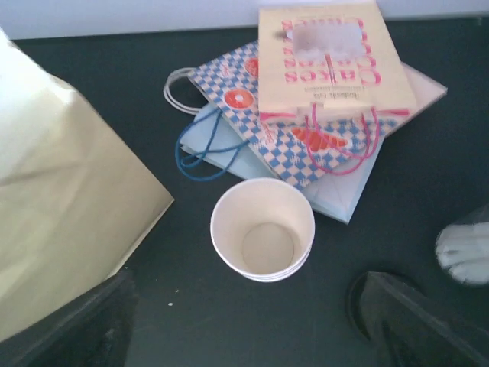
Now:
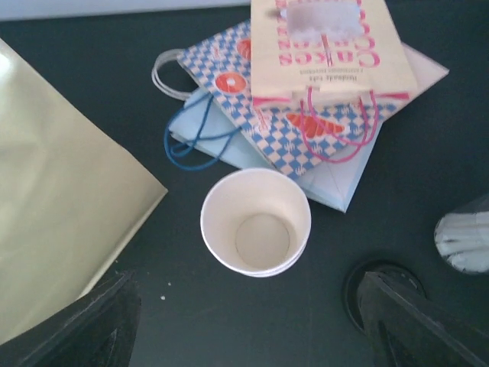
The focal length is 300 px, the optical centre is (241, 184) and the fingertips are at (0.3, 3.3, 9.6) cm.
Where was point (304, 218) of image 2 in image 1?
[309, 227]
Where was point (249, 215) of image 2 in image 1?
[255, 224]
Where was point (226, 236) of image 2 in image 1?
[233, 242]
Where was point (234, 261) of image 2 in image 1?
[240, 266]
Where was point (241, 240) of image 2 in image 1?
[247, 248]
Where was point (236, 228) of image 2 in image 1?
[242, 237]
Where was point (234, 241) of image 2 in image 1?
[241, 250]
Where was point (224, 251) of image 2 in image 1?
[231, 255]
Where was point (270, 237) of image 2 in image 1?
[275, 245]
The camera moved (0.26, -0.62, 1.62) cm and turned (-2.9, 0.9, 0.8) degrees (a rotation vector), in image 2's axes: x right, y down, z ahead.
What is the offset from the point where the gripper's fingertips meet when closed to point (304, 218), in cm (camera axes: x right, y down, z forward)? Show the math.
In image 1: (309, 227)
Lens distortion: small
Corrected for the turn = (309, 227) rotated by (2.9, -0.9, -0.8) degrees = (304, 211)
Parallax in y = 211 − 218 = -7 px, too small to triangulate
Depth ≈ 24.7 cm
Right of the camera = (x − centre x) × depth ÷ focal length = (304 − 241) × 24.7 ÷ 300 = 5.2 cm
Down from the camera = (y − centre y) × depth ÷ focal length = (218 − 184) × 24.7 ÷ 300 = 2.8 cm
Offset = (right, down, depth) − fingertips = (5.2, 2.8, 24.7) − (0.3, 3.3, 9.6) = (4.9, -0.5, 15.1) cm
Would the fingertips close on that exact spot? no
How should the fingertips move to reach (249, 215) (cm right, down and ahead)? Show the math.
In image 1: (255, 224)
Lens distortion: small
Corrected for the turn = (255, 224) rotated by (2.9, -0.9, -0.8) degrees = (251, 208)
Parallax in y = 208 − 215 = -7 px, too small to triangulate
Depth ≈ 34.5 cm
Right of the camera = (x − centre x) × depth ÷ focal length = (249 − 241) × 34.5 ÷ 300 = 0.9 cm
Down from the camera = (y − centre y) × depth ÷ focal length = (215 − 184) × 34.5 ÷ 300 = 3.6 cm
Offset = (right, down, depth) − fingertips = (0.9, 3.6, 34.5) − (0.3, 3.3, 9.6) = (0.6, 0.3, 24.9) cm
Would the fingertips close on that exact spot? no
